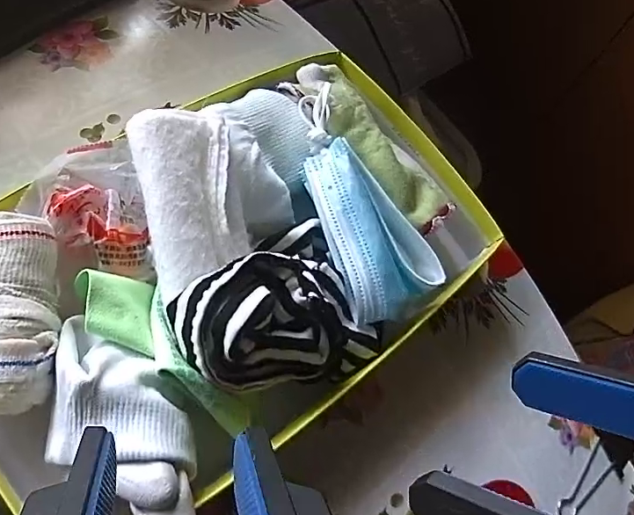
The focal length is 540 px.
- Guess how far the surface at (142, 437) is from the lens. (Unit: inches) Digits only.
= 6.9
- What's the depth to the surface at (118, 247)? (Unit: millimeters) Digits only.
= 217
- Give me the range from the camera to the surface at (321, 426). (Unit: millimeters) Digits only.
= 255
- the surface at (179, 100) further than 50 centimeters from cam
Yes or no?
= No.
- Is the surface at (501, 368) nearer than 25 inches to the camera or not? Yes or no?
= Yes.
